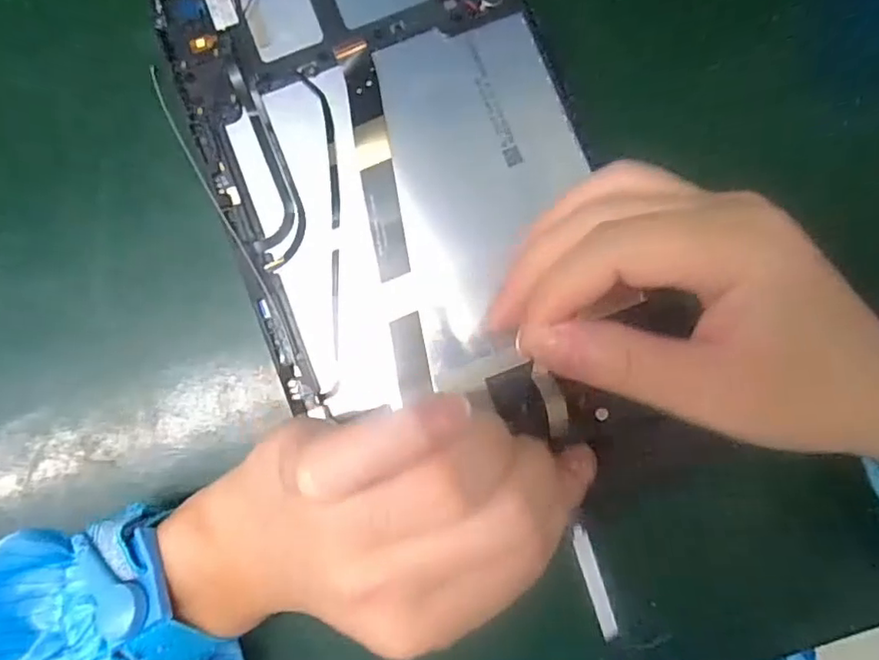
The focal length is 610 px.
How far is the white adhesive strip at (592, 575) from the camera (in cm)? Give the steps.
Opposite edges: (575, 524), (613, 639)
Physical size ~ 4.1 cm
Apparent size = sqrt((613 - 575)**2 + (639 - 524)**2) = 121 px
Distance from the camera = focal length * physical size / apparent size = 610 * 4.1 / 121 = 20.7 cm
